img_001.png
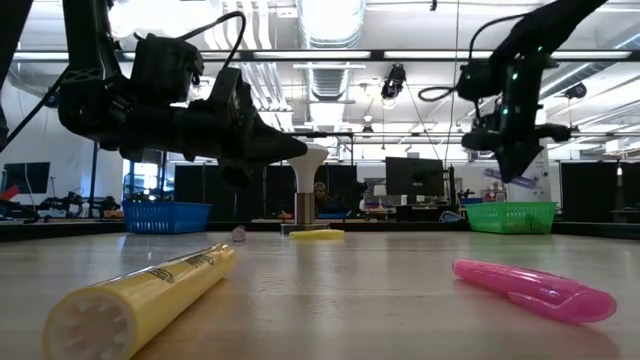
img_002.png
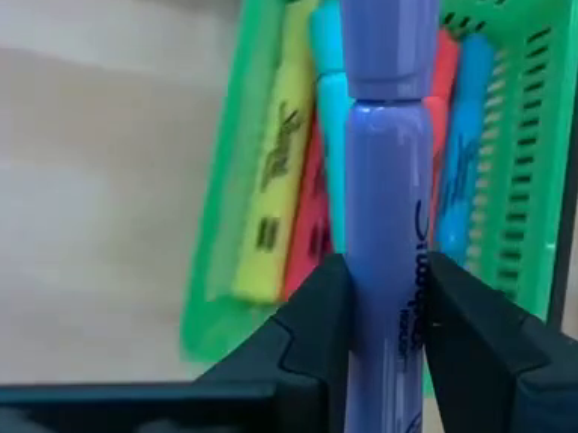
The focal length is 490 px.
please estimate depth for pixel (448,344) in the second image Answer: 82 mm.
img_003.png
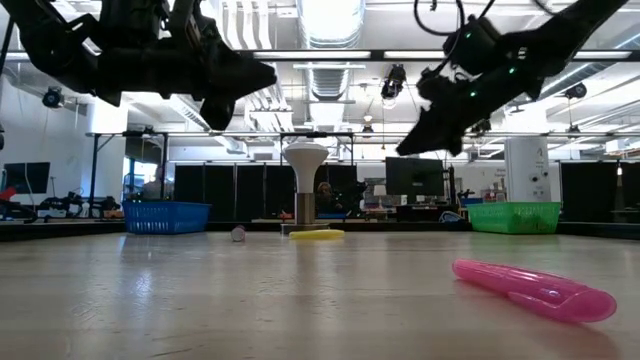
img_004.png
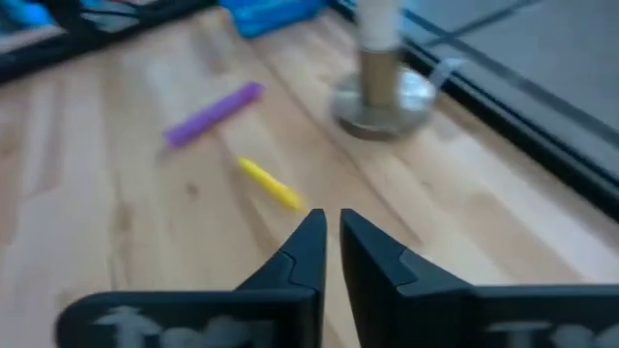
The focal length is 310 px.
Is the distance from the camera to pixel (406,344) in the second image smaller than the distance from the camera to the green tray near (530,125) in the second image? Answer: Yes.
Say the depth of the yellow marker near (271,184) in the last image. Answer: 282 mm.
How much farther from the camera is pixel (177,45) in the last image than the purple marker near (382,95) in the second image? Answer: 398 mm.
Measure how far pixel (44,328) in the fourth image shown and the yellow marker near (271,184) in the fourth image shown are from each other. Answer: 207 mm.
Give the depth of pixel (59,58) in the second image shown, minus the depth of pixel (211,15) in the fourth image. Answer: -318 mm.
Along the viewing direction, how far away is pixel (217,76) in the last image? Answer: 415 mm.
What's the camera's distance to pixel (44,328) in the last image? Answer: 242 mm.
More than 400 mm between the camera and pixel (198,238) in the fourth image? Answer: No.
